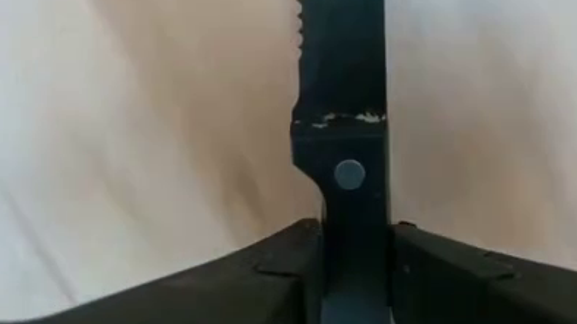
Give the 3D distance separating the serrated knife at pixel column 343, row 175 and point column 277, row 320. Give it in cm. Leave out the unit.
5.1
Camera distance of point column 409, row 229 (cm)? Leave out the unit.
9.7
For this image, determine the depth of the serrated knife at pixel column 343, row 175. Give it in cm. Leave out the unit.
9.7
